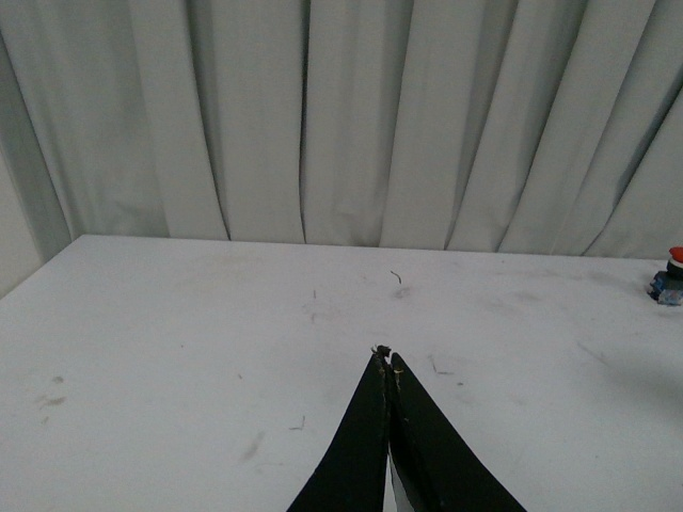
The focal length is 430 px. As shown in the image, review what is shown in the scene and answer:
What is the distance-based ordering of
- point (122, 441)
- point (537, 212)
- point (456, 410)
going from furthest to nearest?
point (537, 212), point (456, 410), point (122, 441)

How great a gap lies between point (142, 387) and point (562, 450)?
0.405m

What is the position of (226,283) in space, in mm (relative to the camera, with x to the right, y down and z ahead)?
(-160, 30, 589)

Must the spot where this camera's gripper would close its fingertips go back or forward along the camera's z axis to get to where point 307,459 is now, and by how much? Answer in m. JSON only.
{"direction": "forward", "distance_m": 0.260}

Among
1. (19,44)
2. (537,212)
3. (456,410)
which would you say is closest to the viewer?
(456,410)

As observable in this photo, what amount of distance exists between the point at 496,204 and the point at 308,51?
341 millimetres

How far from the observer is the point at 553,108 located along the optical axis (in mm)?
542

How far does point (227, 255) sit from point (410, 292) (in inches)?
11.14

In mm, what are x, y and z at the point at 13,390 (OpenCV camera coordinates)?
(-323, 127, 413)

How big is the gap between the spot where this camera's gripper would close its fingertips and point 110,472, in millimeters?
348

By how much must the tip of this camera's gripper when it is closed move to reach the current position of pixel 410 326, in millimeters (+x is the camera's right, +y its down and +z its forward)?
(75, 59, 422)

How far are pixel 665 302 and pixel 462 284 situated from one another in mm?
280

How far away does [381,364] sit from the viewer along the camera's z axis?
92 mm

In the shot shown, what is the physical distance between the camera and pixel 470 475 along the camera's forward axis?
0.064 m

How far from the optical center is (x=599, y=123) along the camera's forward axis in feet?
1.775

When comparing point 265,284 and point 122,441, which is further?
point 265,284

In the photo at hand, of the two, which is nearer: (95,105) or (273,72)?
(273,72)

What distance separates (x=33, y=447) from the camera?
36.1 centimetres

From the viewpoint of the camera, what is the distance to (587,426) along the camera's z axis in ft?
1.332

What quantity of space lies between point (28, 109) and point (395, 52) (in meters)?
0.485

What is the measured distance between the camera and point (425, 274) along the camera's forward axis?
63.0 centimetres

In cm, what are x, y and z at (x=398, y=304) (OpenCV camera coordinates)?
(7.4, 5.7, 56.4)

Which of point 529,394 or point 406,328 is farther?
point 406,328

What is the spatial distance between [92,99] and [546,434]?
2.170 feet

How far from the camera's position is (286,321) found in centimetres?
52.5

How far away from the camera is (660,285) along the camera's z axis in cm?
58.5

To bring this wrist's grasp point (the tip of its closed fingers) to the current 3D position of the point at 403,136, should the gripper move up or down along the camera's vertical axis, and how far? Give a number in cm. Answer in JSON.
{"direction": "up", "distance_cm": 18.7}
